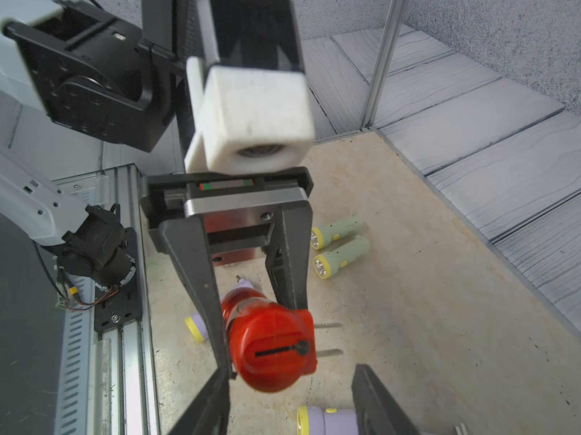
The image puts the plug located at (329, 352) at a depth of 39.2 cm.
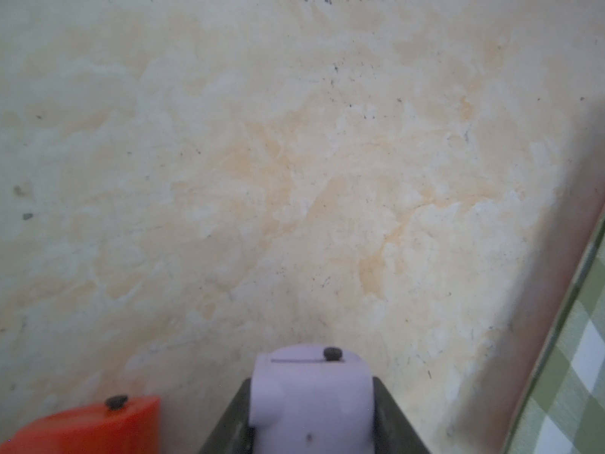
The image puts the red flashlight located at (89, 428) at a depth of 7.3 cm.
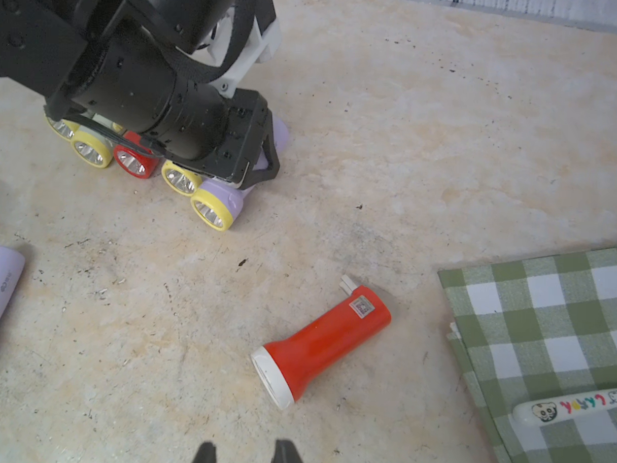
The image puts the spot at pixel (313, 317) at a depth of 30.7 cm.
